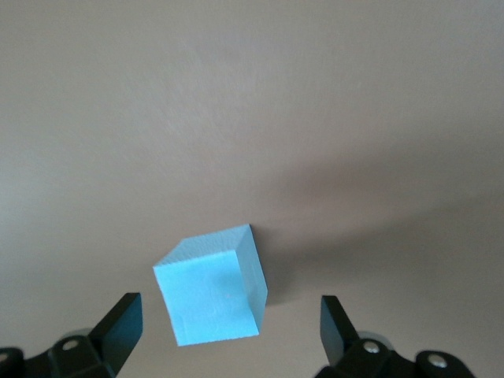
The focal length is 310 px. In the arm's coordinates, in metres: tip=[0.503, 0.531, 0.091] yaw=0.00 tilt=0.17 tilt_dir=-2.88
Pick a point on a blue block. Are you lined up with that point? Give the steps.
Blue block: pixel (210, 277)
Spot straight below the gripper: (244, 276)
Gap right in the picture ≈ -0.021 m
Gap up in the picture ≈ 0.001 m
Picture right, in the arm's axes = (cos(yaw), sin(yaw)) = (cos(0.00), sin(0.00)) = (1.000, 0.000)
Picture up, in the arm's axes = (-sin(yaw), cos(yaw)) = (0.000, 1.000)
Move = gap right · picture right + gap up · picture up = -0.021 · (1.000, 0.000) + 0.001 · (0.000, 1.000) = (-0.021, 0.001) m
Target = tip + move = (0.503, 0.531) + (-0.021, 0.001) = (0.482, 0.532) m
Distance to move = √((-0.021)² + 0.001²) = 0.021 m
Lined up (within 0.02 m)? 0.021 ≥ 0.02, so no
